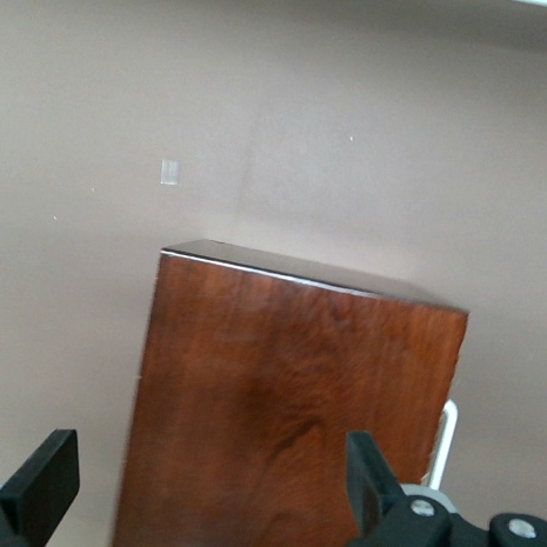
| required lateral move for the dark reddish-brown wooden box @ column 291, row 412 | right |
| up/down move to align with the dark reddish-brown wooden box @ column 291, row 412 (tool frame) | down 77 millimetres |
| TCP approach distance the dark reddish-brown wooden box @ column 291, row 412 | 214 millimetres |
